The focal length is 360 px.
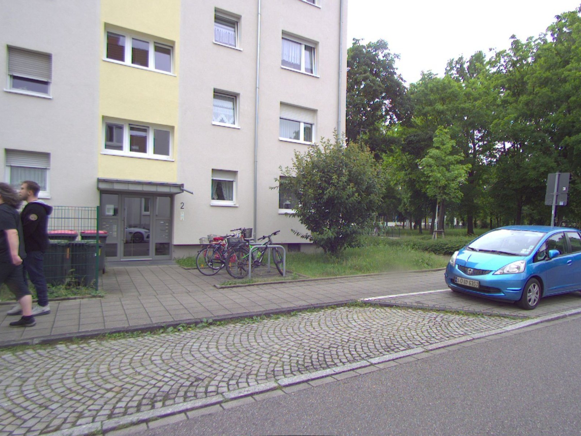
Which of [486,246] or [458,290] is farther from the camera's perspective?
[486,246]

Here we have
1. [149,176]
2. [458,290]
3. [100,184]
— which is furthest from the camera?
[149,176]

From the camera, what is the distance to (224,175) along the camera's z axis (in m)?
13.2

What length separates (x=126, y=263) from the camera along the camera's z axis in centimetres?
1065

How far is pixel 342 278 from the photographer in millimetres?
8724

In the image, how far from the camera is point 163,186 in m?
11.0

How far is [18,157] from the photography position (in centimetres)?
1022

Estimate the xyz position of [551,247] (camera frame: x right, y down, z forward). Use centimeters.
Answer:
(512, 55, 686)

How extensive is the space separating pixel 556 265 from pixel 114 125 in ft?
54.7

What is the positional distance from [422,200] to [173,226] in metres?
32.5

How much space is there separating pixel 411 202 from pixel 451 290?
1205 inches

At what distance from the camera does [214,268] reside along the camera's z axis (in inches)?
361

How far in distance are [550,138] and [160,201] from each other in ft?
82.2

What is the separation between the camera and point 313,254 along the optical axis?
454 inches

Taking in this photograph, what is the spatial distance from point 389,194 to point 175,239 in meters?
38.9

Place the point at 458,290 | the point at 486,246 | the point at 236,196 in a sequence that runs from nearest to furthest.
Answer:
the point at 458,290, the point at 486,246, the point at 236,196

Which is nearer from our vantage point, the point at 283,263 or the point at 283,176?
the point at 283,263

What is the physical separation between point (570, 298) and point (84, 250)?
31.9 ft

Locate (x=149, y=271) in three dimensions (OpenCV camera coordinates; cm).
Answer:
(-362, 132, 931)

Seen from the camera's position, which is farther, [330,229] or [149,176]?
[149,176]

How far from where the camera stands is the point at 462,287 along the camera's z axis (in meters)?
7.01

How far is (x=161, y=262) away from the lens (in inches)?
432

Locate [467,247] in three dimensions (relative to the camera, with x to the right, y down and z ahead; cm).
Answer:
(382, 61, 757)
